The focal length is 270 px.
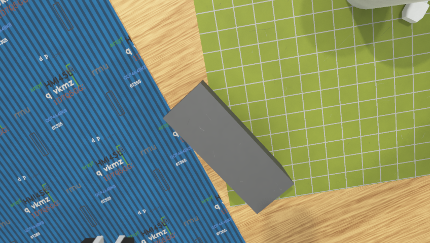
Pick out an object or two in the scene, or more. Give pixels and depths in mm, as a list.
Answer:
- plug [415, 11]: 267 mm
- block [229, 147]: 253 mm

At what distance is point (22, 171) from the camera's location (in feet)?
3.69

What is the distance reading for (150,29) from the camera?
281 mm

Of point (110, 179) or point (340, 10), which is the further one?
point (110, 179)

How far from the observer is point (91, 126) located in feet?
3.56

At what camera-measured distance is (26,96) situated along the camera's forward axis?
3.474 ft

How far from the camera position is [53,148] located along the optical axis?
1.10 metres

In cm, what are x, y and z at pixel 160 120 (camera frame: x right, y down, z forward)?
(-21.8, -0.5, 108.0)

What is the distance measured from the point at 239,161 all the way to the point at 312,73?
0.12 meters

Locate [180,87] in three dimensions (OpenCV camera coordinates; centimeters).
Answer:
(-3.8, -3.7, 29.3)

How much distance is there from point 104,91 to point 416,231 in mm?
1023

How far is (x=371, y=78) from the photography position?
0.957 feet

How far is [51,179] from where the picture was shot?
1.13m

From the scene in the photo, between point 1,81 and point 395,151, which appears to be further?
point 1,81

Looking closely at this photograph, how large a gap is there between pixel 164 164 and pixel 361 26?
0.95 metres

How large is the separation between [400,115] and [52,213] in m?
1.31

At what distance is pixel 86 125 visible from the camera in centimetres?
108.4

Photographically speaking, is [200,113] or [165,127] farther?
[165,127]
